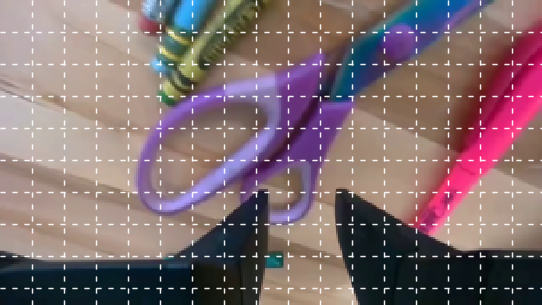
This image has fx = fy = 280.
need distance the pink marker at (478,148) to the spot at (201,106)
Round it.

0.11 m.

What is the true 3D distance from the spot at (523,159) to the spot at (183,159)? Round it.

0.15 m.

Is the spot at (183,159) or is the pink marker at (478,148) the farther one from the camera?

The spot at (183,159).

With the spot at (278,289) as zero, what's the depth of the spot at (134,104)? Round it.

-0.09 m.

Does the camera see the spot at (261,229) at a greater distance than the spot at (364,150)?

No.

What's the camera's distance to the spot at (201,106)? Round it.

0.10 m.

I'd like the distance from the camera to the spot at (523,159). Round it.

0.12 m.

